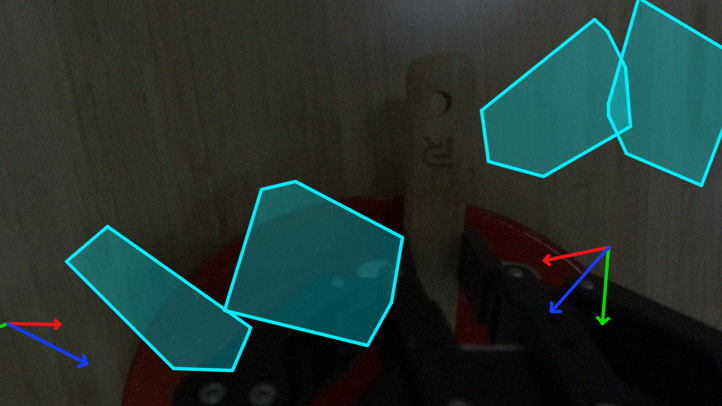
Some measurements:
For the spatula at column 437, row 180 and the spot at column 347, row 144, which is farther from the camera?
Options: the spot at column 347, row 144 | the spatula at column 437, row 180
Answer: the spot at column 347, row 144
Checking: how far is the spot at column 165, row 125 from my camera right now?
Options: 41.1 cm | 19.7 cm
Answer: 19.7 cm
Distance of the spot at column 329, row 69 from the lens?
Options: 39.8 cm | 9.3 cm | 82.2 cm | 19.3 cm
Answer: 19.3 cm
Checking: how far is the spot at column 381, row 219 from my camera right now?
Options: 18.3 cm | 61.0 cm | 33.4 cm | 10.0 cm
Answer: 18.3 cm
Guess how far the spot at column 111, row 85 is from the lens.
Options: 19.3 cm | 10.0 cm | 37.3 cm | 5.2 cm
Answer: 19.3 cm
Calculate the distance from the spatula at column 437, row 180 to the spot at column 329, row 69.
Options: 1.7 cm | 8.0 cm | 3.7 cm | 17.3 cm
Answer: 8.0 cm
